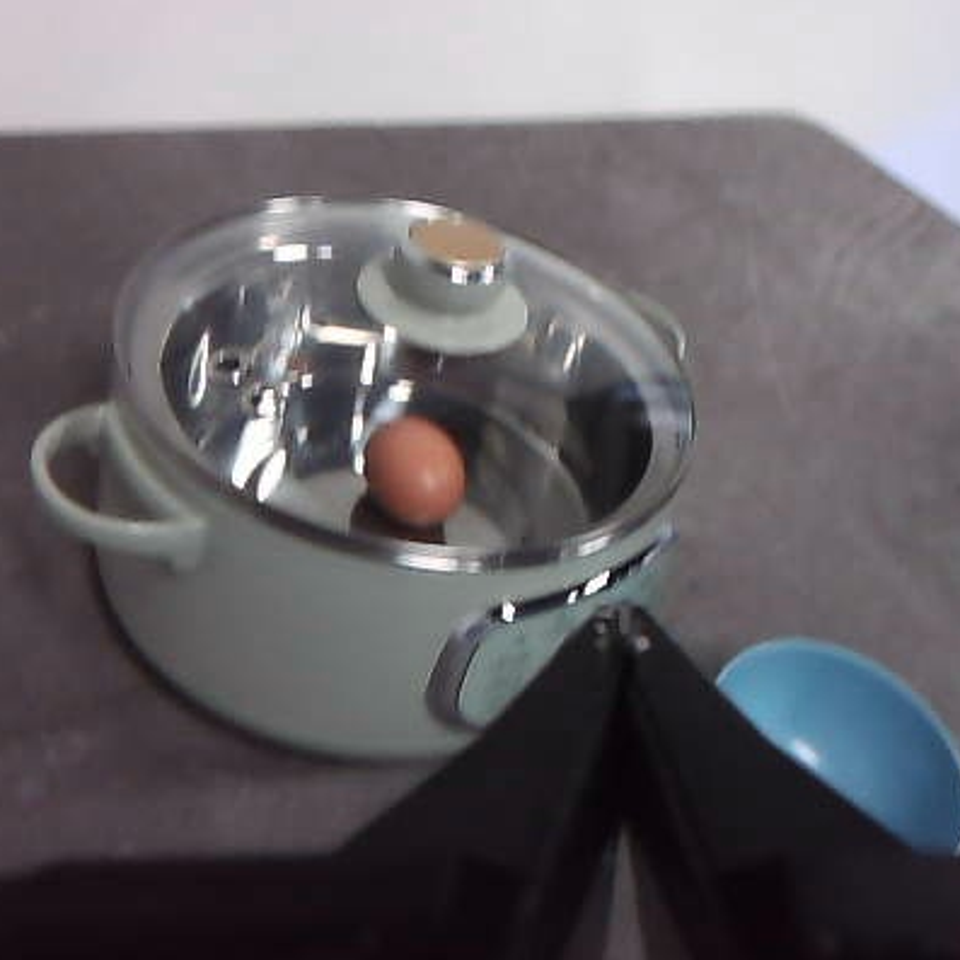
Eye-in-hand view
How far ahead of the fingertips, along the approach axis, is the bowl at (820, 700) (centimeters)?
31.5 cm more.
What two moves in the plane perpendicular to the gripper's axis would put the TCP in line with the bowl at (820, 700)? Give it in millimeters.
The sideways and vertical offset from the gripper's axis to the bowl at (820, 700) is 92 mm to the right and 226 mm down.
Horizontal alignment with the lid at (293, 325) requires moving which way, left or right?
I'm going with left.
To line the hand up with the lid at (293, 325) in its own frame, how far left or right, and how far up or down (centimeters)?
Aligning the claw with the lid at (293, 325) in the gripper's own frame takes 15.4 cm to the left and 6.7 cm down.
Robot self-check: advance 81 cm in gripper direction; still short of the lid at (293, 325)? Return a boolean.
False
